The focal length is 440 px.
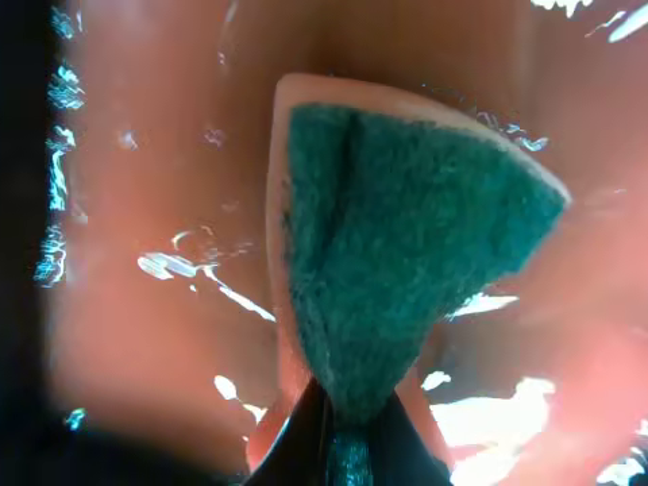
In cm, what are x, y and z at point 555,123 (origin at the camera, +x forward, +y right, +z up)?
(8.6, 4.7, 2.4)

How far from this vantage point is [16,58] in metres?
0.089

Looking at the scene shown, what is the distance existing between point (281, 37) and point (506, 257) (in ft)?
0.208

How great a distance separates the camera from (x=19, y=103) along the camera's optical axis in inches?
3.66

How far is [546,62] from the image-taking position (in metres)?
0.082

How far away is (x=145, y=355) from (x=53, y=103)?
0.239 feet

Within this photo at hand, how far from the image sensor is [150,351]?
0.433ft

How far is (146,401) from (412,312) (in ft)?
0.331

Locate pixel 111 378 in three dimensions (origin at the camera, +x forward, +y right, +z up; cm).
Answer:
(13.9, -6.6, -4.2)

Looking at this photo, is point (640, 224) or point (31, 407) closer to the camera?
point (640, 224)

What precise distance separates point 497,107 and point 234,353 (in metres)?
0.094

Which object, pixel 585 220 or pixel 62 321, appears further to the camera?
pixel 62 321

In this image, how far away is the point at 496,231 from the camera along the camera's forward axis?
0.276ft

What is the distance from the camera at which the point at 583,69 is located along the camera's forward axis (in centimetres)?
8.1

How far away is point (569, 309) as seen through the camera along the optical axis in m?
0.105

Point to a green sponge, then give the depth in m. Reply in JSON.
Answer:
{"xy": [386, 257], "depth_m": 0.080}

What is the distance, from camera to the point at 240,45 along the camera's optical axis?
3.53 inches

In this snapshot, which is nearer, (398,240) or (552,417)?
(398,240)
